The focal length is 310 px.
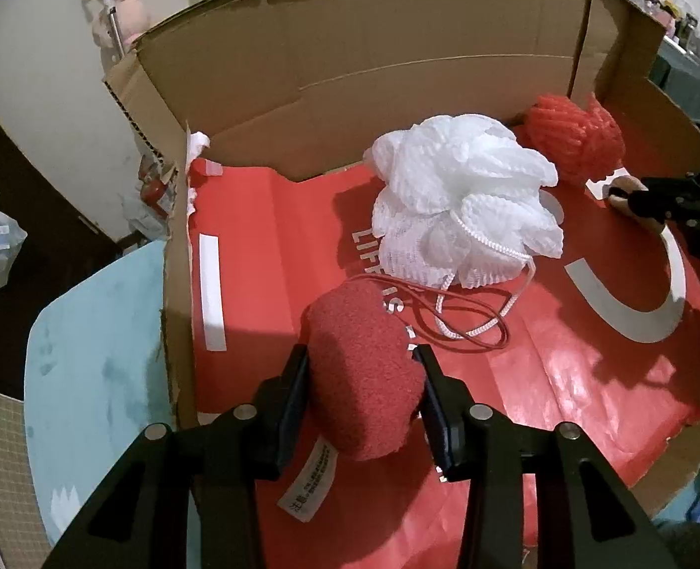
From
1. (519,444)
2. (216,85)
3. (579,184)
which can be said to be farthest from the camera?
(579,184)

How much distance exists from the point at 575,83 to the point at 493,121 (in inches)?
6.06

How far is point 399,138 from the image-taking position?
12.5 centimetres

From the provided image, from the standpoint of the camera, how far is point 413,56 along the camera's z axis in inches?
5.31

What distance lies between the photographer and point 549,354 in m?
0.129

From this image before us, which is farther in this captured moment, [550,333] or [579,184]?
[579,184]

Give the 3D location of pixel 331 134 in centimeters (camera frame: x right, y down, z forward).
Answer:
(-1.2, -9.2, 17.4)

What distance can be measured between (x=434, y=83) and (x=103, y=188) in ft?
4.325

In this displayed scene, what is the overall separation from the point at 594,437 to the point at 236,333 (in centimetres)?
18.4

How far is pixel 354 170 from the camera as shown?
0.654 feet

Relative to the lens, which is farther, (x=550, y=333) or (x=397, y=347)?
(x=550, y=333)

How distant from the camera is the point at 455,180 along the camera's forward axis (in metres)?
0.112

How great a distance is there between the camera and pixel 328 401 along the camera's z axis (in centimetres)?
9.0

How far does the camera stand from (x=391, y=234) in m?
0.129

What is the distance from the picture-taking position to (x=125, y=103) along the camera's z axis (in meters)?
0.087

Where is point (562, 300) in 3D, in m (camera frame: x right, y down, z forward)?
(0.116, 0.010, 0.139)

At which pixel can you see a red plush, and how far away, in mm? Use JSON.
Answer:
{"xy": [362, 370], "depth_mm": 90}

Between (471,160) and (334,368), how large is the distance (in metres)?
0.093
